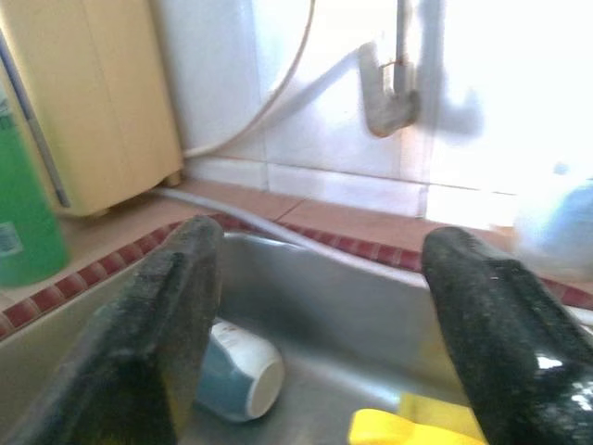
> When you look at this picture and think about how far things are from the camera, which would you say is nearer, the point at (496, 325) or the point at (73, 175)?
point at (496, 325)
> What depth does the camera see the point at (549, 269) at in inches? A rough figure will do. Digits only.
11
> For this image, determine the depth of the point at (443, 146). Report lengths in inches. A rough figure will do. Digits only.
13
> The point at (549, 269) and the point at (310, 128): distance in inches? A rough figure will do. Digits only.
10
